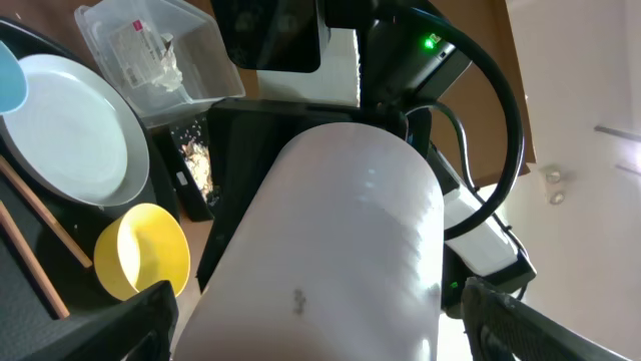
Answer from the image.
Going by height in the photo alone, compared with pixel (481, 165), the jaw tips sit lower.
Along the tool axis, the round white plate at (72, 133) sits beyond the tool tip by 0.297 meters.
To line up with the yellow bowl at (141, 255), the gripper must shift left.
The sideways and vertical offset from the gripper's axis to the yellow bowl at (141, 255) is 0.233 meters left and 0.199 meters down.
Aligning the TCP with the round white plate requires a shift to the left.
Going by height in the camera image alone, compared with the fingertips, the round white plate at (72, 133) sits higher.
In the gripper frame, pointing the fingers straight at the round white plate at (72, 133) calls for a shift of 0.296 meters left and 0.046 meters down.
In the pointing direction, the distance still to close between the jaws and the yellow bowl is 0.263 meters.
